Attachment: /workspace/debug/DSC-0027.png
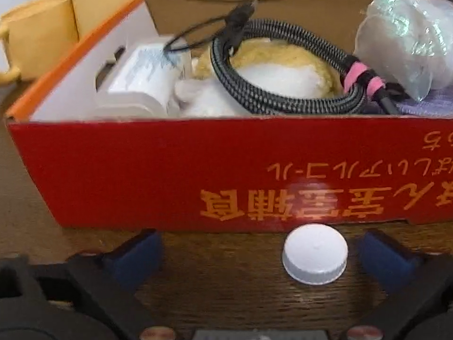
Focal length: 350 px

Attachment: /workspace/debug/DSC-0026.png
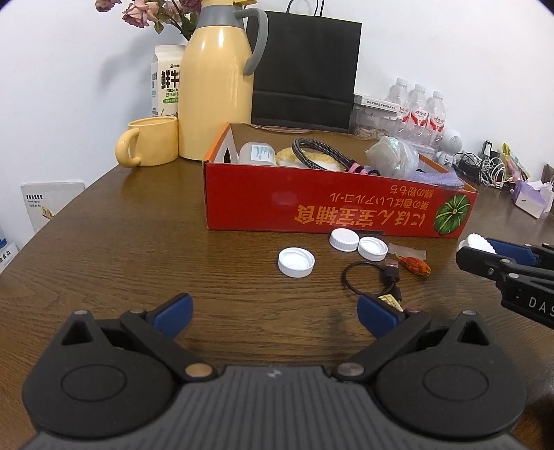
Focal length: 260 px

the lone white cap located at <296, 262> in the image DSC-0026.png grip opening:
3 centimetres.
